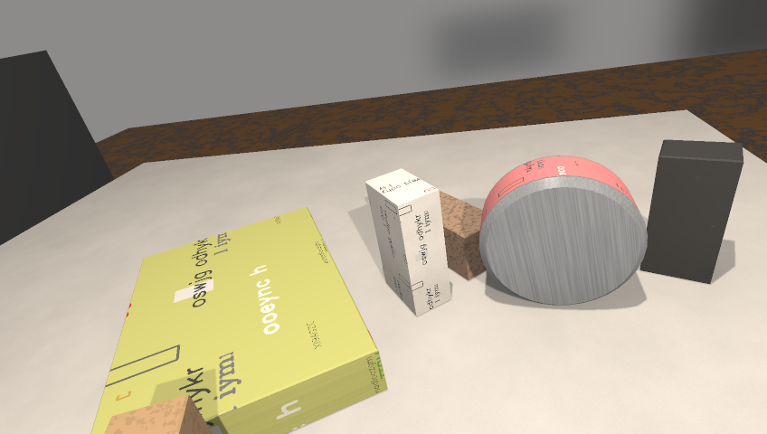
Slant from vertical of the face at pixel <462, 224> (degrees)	90 degrees
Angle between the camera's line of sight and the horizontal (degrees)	29 degrees
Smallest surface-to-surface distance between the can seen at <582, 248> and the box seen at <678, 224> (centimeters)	1.3 centimetres
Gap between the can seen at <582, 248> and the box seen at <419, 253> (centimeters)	2.0 centimetres
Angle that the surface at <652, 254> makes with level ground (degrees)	90 degrees
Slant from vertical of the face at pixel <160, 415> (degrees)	90 degrees
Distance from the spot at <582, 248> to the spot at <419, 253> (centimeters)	8.7 centimetres
